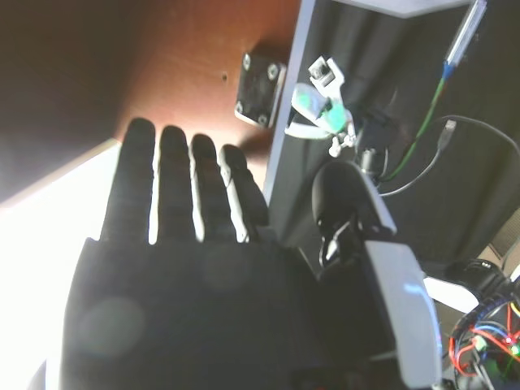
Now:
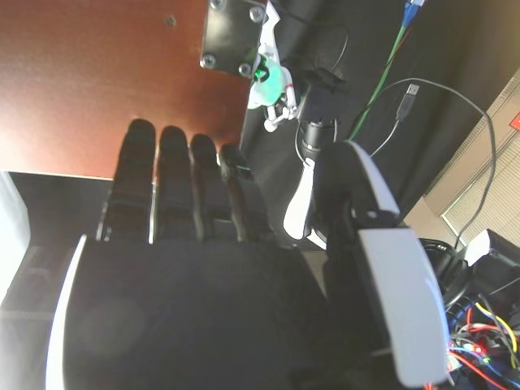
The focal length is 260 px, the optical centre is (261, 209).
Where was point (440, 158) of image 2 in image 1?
[505, 211]
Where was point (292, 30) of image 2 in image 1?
[357, 86]
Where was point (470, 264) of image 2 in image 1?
[512, 280]
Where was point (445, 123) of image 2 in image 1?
[508, 175]
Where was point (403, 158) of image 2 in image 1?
[463, 207]
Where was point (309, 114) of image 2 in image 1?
[364, 143]
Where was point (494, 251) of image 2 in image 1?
out of view
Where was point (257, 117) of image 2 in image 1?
[319, 156]
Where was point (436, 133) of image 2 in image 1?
[499, 184]
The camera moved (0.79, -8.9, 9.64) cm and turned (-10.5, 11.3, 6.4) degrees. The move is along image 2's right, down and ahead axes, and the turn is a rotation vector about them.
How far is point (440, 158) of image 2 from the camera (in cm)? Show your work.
In image 1: (505, 211)
Lens distortion: too large to triangulate
Depth by eye ≈ 126.3 cm
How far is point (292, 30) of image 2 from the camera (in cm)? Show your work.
In image 1: (357, 86)
Lens distortion: too large to triangulate
Depth by eye ≈ 68.0 cm
